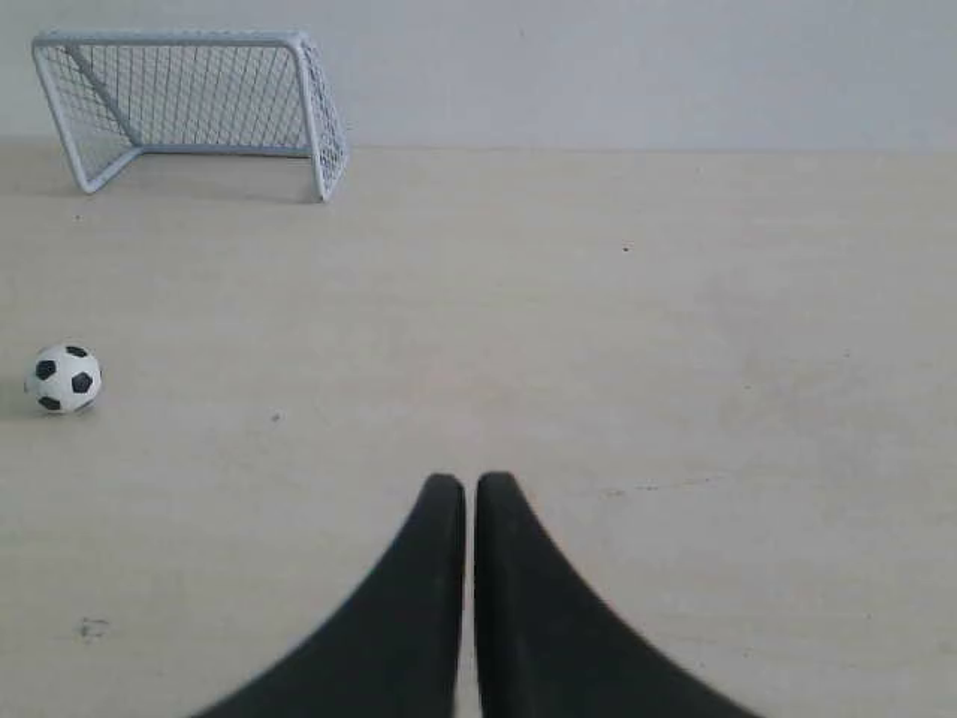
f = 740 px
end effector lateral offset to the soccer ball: 21 cm left
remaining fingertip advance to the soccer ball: 25 cm
